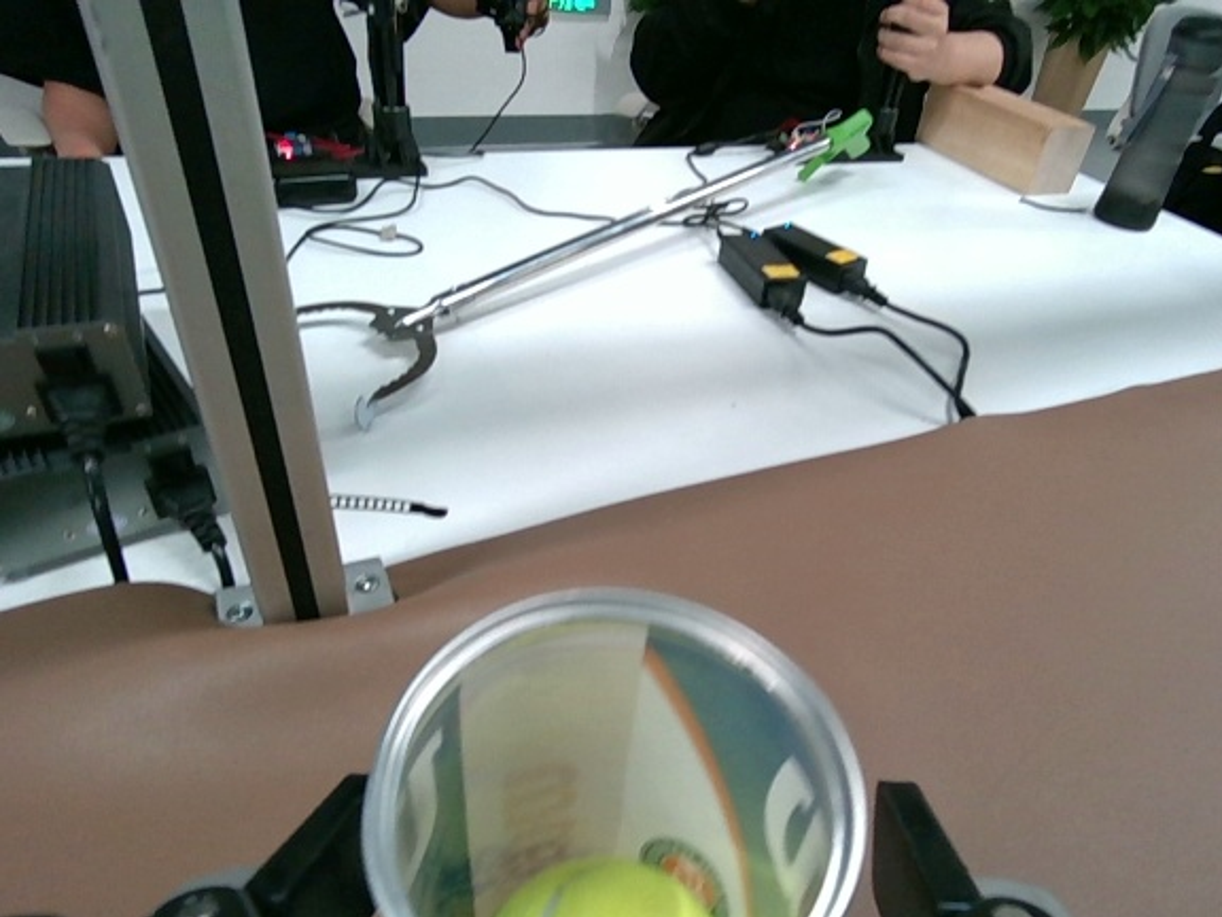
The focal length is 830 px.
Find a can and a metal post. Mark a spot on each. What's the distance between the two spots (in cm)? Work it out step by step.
Can: pixel (616, 733), depth ~ 17.4 cm
Metal post: pixel (213, 321), depth ~ 28.7 cm
Gap across the image ~ 19.0 cm
Depth gap = 28.7 - 17.4 = 11.3 cm
Straight-line distance = sqrt(gap across the image**2 + depth gap**2) = sqrt(19.0**2 + 11.3**2) = 22.1 cm
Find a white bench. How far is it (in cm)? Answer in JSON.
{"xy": [701, 361], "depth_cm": 65.6}
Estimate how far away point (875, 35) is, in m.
1.13
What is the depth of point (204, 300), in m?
0.28
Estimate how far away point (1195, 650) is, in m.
0.46
